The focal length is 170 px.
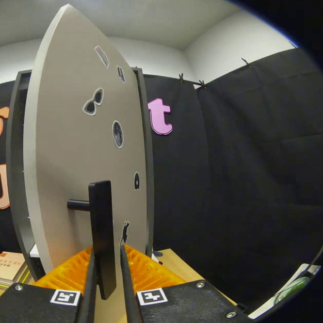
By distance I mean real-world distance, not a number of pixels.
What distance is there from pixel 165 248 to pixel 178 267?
34.4 cm

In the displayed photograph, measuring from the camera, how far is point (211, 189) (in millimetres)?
1208

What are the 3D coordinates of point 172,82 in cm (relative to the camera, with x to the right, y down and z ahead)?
(12.7, -70.2, 119.7)

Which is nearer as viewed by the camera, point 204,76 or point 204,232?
point 204,232

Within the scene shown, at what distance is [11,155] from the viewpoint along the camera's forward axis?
26.9 cm

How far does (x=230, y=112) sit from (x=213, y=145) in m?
0.307

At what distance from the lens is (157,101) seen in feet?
3.697

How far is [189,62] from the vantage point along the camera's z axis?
1.601 metres

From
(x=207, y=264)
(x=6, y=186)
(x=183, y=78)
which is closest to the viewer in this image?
(x=6, y=186)

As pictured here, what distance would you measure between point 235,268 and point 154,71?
1876 millimetres

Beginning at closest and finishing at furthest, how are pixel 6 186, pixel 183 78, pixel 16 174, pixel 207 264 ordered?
pixel 16 174 → pixel 6 186 → pixel 207 264 → pixel 183 78

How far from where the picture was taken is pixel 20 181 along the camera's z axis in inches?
11.62

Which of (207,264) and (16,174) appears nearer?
(16,174)

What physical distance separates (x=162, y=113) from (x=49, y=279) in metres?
1.161

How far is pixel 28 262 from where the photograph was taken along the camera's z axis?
0.832 ft

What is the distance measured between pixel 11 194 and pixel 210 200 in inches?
47.12

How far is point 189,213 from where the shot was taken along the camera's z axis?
112.0 centimetres

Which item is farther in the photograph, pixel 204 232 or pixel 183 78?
pixel 183 78

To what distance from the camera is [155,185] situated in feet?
3.451

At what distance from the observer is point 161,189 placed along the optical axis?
3.497ft

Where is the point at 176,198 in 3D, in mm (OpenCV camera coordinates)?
(105, 276, 1094)

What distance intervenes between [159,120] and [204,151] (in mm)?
403

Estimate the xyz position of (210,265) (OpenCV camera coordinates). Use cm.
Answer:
(46.6, 88.9, 106.0)
